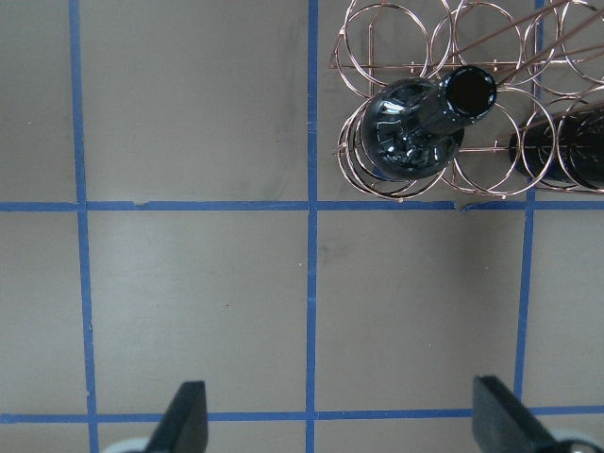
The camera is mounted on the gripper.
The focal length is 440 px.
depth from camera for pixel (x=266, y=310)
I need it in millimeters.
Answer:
479 mm
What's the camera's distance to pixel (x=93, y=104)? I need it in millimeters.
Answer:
448 mm
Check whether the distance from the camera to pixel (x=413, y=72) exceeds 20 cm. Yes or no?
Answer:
yes
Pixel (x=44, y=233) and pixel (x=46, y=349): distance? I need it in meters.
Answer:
0.13 m
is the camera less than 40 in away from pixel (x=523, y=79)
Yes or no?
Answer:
yes
